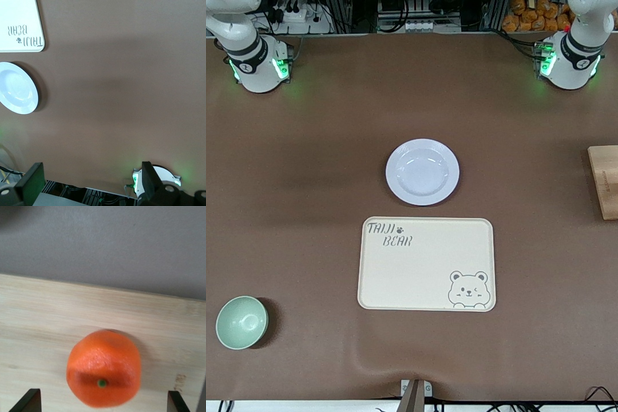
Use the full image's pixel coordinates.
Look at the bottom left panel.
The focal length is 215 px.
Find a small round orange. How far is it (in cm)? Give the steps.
Position in the image: (103, 367)
Endpoints: (103, 330), (103, 407)
Span in pixels = 407 - 330 = 77 px
True span ≈ 7.2 cm
Depth = focal length × true span / span in pixels = 215 × 7.2 / 77 = 20.1 cm
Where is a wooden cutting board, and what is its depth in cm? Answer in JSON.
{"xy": [50, 325], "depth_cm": 23.6}
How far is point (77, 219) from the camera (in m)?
0.22
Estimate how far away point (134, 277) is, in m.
0.23
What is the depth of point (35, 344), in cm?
24.3
